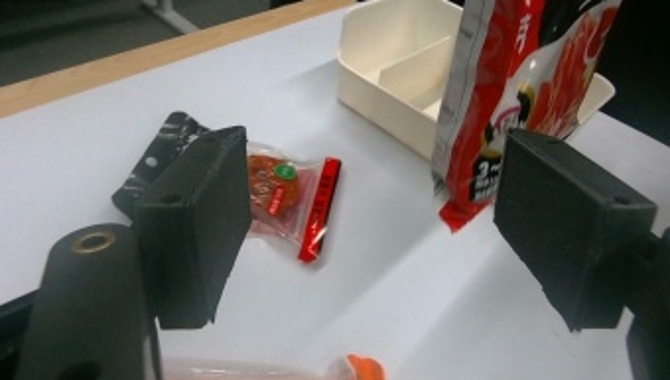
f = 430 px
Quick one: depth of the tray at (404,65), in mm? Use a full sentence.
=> Looking through the camera, the tray at (404,65) is about 423 mm away.
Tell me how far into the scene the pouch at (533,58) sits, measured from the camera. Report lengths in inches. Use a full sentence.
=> Relative to the camera, the pouch at (533,58) sits at a depth of 7.4 in.
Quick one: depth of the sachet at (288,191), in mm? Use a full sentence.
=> The sachet at (288,191) is at a depth of 331 mm.
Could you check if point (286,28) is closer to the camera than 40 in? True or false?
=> True
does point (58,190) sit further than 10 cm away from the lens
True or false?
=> True
